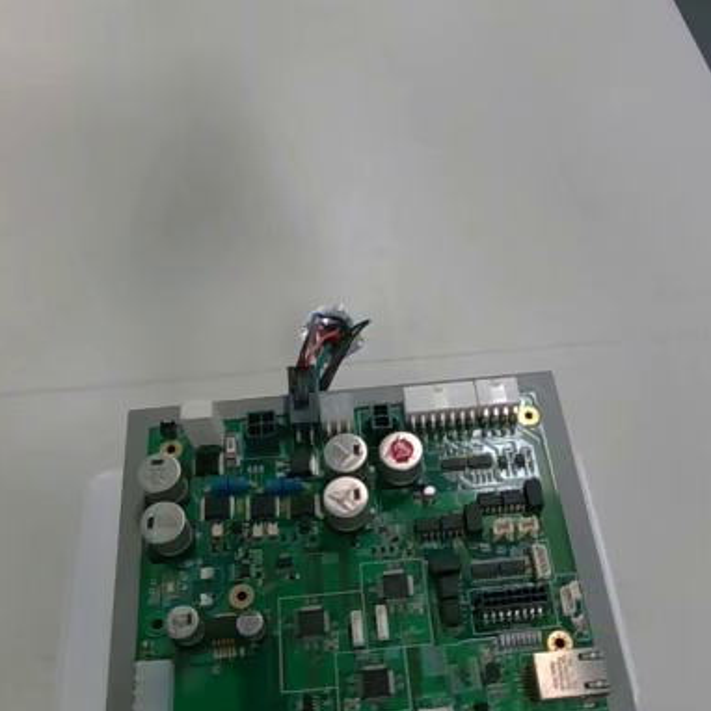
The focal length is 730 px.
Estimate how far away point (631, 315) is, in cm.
52.5
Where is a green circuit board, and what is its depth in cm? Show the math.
Pixel: (453, 594)
Edge pixels: (141, 594), (572, 552)
Apparent span = √((572 - 141)² + (594 - 552)²) = 433 px
Physical span ≈ 17.0 cm
Depth = focal length · physical span / apparent span = 730 · 17.0 / 433 = 28.7 cm
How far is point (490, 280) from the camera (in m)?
0.548
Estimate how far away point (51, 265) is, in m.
0.570
